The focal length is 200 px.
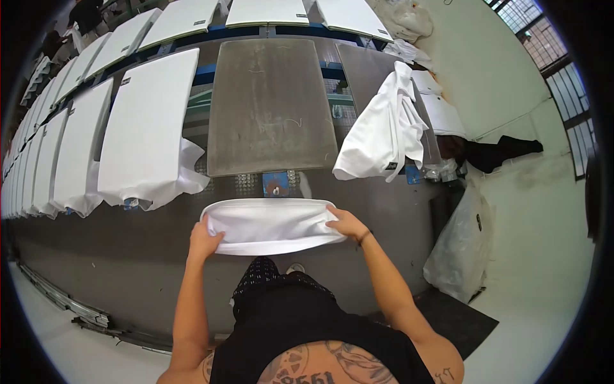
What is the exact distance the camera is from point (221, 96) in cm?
57.0

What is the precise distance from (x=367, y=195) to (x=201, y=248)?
1645 millimetres

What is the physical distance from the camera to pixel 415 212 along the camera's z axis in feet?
5.244

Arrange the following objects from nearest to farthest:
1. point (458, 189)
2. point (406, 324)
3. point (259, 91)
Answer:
point (406, 324)
point (259, 91)
point (458, 189)

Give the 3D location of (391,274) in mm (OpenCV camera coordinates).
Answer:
(206, 188, 388)

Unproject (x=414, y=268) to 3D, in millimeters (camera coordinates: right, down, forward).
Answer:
(1053, 710, 1514)

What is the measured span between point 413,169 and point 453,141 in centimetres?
151.9

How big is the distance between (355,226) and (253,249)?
0.272 metres

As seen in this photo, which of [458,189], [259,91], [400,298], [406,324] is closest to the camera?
[406,324]

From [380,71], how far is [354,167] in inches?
19.78

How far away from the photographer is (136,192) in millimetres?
501

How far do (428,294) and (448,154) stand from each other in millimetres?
1398

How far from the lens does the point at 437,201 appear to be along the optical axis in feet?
5.143

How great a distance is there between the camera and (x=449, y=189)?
153.4cm

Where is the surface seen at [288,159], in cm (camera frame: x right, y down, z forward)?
(-3.8, -9.7, 57.5)

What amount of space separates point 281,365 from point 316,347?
5.1 centimetres

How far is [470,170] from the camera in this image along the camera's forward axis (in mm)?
1552

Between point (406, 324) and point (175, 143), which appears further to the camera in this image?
point (175, 143)

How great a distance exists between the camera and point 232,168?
1.796 feet

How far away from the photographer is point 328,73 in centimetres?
119.3

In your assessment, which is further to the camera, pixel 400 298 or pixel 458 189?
pixel 458 189

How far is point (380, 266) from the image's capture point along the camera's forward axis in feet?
1.340
